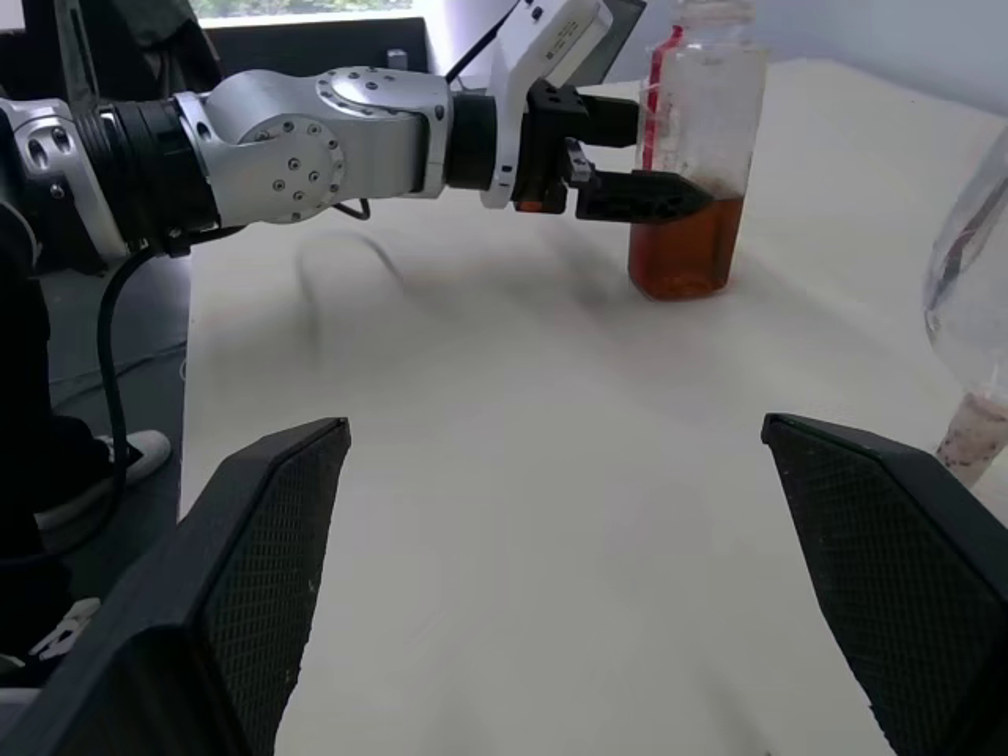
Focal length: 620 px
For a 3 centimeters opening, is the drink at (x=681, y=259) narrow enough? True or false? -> false
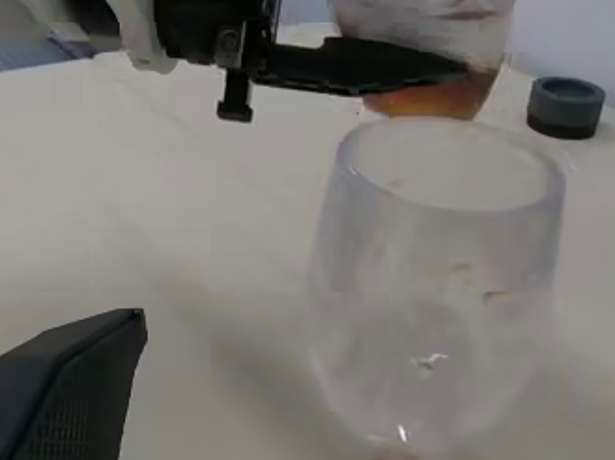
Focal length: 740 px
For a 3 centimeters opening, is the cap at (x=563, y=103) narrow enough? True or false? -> false
